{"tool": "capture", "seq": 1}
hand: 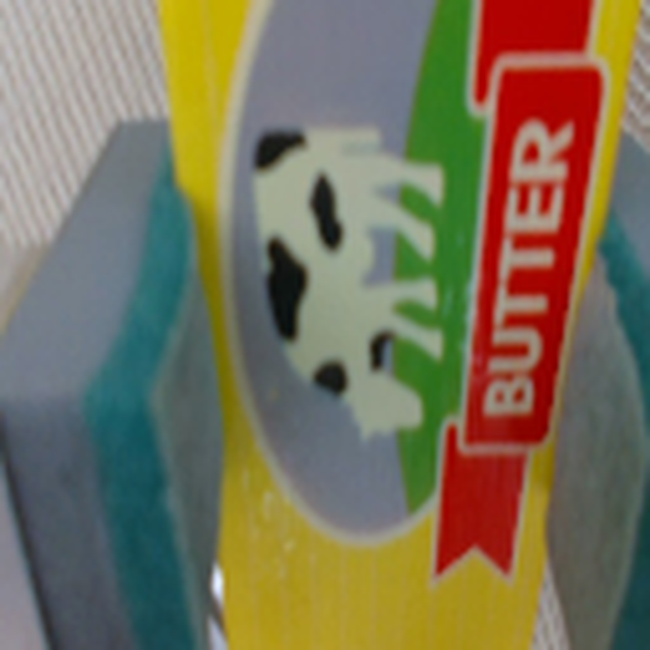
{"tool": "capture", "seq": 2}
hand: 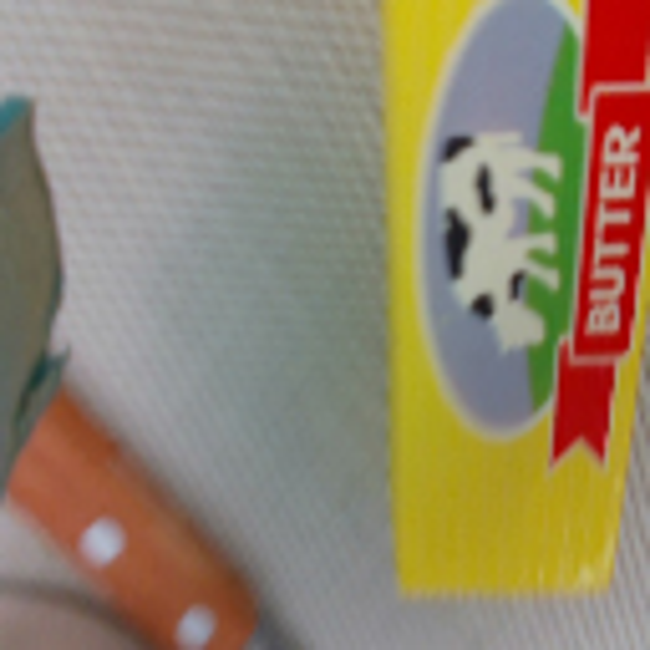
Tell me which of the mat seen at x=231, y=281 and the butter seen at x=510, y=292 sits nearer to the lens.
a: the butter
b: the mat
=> a
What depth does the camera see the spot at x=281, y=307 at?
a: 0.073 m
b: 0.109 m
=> b
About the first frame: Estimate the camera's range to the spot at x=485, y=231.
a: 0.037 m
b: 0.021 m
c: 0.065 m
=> c
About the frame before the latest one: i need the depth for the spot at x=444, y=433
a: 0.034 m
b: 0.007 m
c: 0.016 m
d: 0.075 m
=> d
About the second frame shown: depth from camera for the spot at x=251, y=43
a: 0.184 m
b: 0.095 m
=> b
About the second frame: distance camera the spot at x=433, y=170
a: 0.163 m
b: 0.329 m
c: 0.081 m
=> c
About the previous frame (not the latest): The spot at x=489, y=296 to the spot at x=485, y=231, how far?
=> 0.006 m
